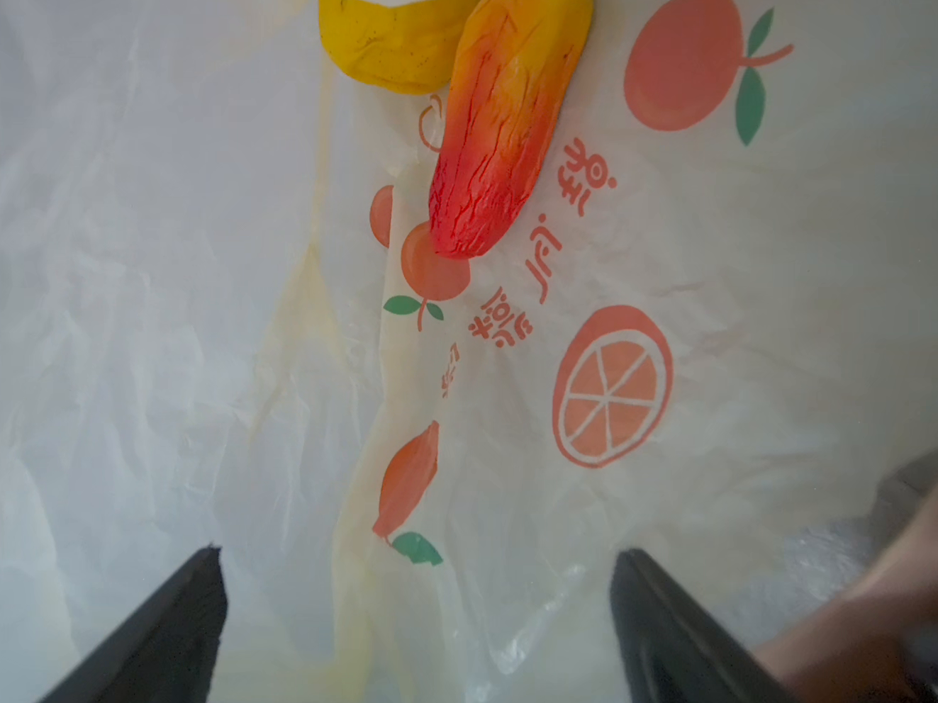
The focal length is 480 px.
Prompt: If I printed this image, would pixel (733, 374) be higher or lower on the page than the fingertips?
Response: In the image, pixel (733, 374) appears higher than the fingertips.

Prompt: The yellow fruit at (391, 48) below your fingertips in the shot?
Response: No.

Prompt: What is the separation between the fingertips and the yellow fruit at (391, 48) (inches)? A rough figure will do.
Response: 8 in from the fingertips.

